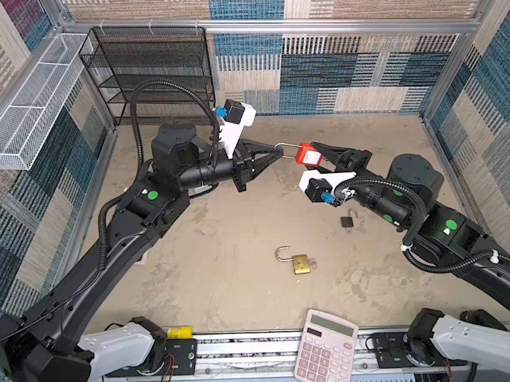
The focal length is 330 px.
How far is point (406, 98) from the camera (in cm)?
124.1
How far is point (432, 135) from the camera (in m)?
1.247
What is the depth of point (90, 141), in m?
1.128
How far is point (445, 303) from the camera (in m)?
0.819
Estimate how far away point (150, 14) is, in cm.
95.6
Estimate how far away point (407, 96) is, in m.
1.235
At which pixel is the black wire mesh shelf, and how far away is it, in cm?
(121, 58), 106.2 cm
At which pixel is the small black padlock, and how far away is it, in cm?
(345, 221), 96.7 cm
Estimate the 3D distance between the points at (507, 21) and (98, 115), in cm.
130.0
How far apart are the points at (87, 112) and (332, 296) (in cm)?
95.5
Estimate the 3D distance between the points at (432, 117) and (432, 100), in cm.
7.7
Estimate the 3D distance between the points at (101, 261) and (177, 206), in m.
0.124
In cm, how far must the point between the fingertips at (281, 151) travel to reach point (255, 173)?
6.7
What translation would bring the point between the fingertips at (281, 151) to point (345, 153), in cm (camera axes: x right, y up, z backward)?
10.7, -0.3, 4.4
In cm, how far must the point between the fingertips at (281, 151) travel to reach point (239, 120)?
11.7
